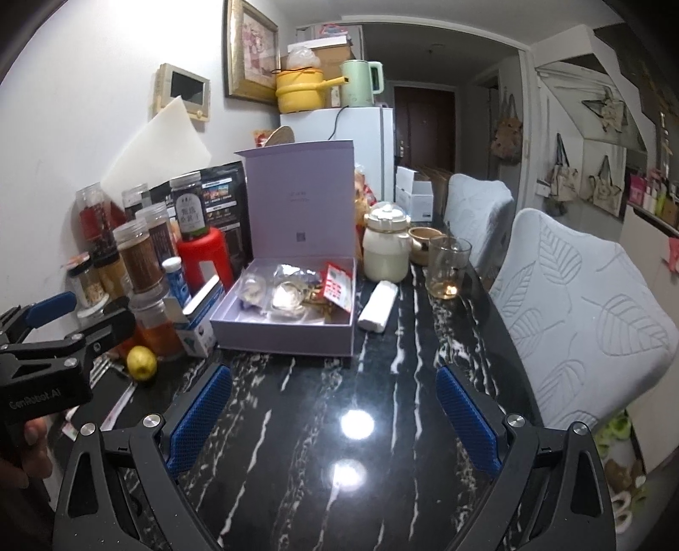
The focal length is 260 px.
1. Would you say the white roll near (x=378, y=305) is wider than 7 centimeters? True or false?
false
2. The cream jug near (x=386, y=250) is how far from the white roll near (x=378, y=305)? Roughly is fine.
Close to 11 centimeters.
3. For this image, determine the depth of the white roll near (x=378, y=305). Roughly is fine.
Looks like 45 centimeters.
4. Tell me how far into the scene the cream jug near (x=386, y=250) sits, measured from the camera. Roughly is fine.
Close to 49 centimeters.
